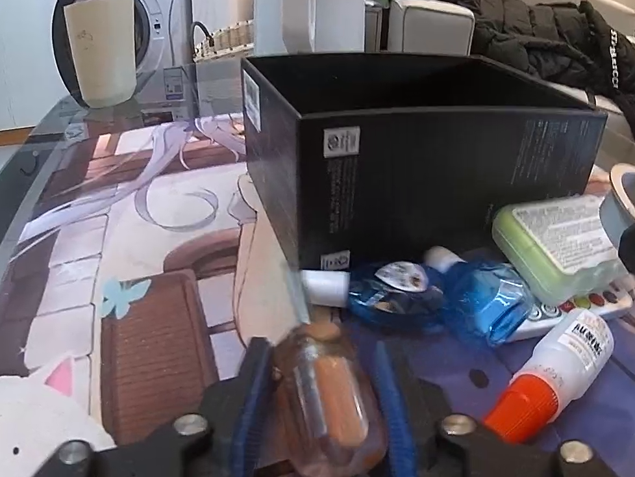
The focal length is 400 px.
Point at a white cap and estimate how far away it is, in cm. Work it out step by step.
Location: (326, 286)
Edges: (304, 288), (348, 290)
Apparent size = √((348 − 304)² + (290 − 288)²) = 44 px
Real size ≈ 1.7 cm
Depth = focal length × real size / apparent size = 400 × 1.7 / 44 = 15.5 cm
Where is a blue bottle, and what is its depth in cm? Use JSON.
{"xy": [489, 301], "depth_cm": 13.1}
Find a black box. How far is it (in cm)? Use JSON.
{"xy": [377, 158], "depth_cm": 13.6}
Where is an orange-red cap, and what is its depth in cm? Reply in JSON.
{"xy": [528, 404], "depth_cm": 10.0}
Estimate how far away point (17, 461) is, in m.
0.089
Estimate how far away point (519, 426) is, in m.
0.097
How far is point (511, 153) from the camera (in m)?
0.159
